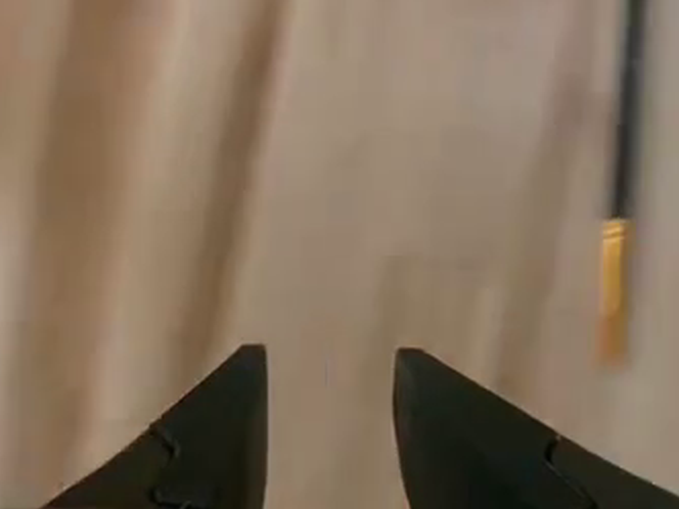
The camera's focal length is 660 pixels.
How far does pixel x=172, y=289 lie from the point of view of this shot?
Roughly 9 inches
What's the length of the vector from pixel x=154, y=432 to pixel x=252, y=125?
Roughly 7 inches
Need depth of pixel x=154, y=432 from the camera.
Roughly 3 inches
